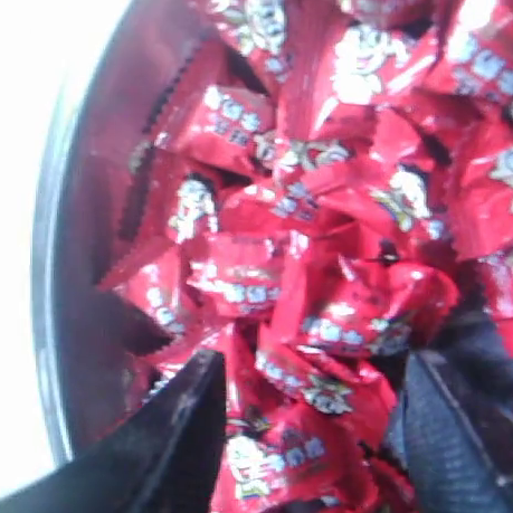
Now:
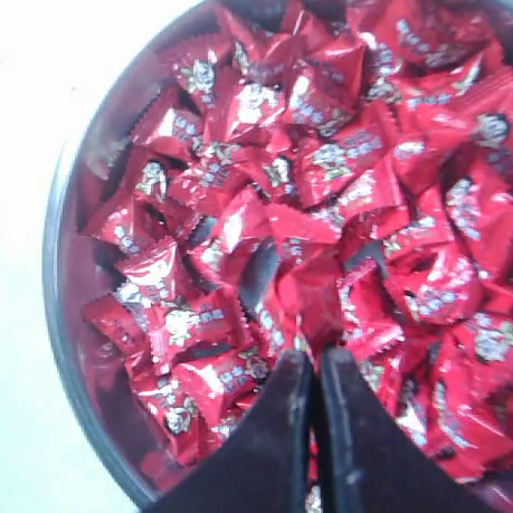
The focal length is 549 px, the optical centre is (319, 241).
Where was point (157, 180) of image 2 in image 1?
[201, 212]
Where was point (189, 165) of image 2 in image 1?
[253, 181]
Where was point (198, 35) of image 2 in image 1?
out of view
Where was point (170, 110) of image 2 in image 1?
[212, 88]
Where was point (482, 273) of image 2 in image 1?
out of view
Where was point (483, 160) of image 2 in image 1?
out of view
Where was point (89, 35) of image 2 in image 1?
out of view
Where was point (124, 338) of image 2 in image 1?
hidden
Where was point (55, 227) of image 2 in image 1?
[45, 297]
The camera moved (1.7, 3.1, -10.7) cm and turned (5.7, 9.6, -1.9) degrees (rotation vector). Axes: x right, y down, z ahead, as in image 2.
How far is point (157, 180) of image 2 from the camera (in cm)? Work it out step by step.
Match in image 1: (201, 212)
Lens distortion: small
Corrected for the turn = (201, 212) rotated by (-5.7, -9.6, 1.9) degrees = (100, 261)
Shift in y = 261 - 180 = 81 px
Pixels from centre = 261 - 241 = 20 px
Depth = (focal length × move down - pixels from centre × move ahead) / shift = (549 × 3.1 - 20 × (-10.7)) / 81 = (1701.9 - (-214)) / 81 = 1915.9 / 81 = 23.7 cm
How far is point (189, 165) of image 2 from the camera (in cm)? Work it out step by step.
Match in image 1: (253, 181)
Lens distortion: small
Corrected for the turn = (253, 181) rotated by (-5.7, -9.6, 1.9) degrees = (159, 231)
Shift in y = 231 - 165 = 66 px
Pixels from centre = 231 - 241 = -10 px
Depth = (focal length × move down - pixels from centre × move ahead) / shift = (549 × 3.1 - (-10) × (-10.7)) / 66 = (1701.9 - 107) / 66 = 1594.9 / 66 = 24.2 cm
